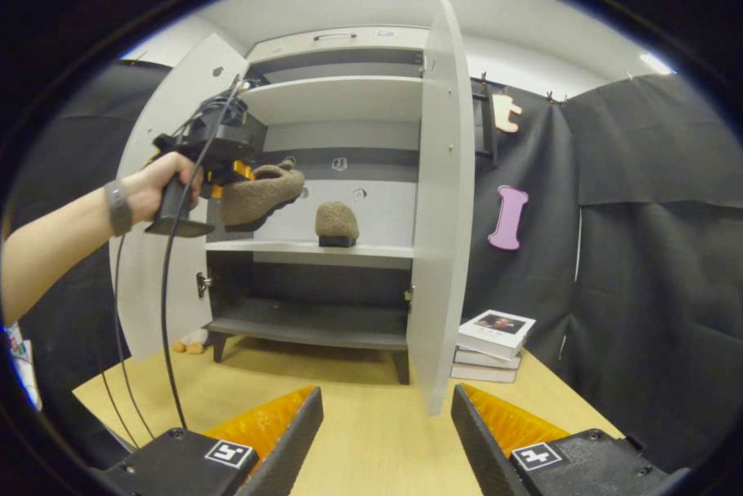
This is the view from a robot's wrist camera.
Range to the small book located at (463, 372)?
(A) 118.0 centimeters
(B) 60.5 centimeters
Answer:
(B) 60.5 centimeters
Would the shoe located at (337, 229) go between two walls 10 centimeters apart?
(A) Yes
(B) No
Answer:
(A) Yes
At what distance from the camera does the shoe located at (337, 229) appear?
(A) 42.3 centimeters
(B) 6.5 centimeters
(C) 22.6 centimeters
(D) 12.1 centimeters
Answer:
(A) 42.3 centimeters
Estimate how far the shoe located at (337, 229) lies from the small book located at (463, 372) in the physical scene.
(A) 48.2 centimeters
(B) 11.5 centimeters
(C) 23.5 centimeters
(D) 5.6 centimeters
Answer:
(A) 48.2 centimeters
